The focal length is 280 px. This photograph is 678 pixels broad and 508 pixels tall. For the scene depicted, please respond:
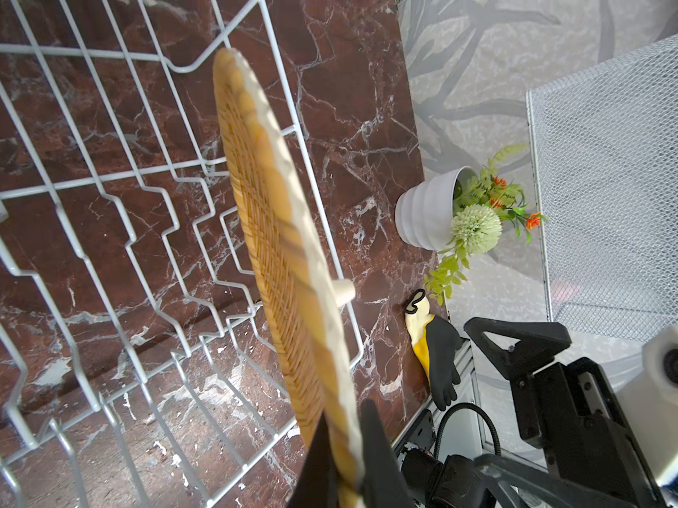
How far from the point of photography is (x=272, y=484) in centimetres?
33.6

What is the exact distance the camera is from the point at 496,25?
1.568 ft

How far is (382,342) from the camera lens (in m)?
0.47

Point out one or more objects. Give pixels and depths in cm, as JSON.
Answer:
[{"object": "woven plate", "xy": [281, 229], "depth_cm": 5.8}, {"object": "yellow-black glove", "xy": [435, 348], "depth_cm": 53.5}, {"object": "potted plant", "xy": [431, 211], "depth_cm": 42.3}]

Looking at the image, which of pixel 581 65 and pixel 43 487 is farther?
pixel 581 65

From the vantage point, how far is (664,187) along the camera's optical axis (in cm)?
38.3

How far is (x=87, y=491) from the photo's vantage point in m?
0.23

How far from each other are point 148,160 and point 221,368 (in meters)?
0.20

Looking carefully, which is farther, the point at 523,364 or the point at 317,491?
the point at 523,364

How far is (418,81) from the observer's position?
1.967 feet

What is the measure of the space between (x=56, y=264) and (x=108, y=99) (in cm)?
12.8

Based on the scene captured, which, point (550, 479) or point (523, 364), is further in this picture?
point (523, 364)

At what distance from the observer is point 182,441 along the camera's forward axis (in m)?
0.28

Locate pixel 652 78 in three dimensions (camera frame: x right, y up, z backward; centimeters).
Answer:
(41.4, 21.8, -35.6)

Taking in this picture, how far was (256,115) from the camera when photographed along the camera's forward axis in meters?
0.06

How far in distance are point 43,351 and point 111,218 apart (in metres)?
0.10

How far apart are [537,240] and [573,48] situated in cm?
29.3

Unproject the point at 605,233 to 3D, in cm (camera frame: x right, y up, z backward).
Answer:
(43.8, 3.2, -44.8)
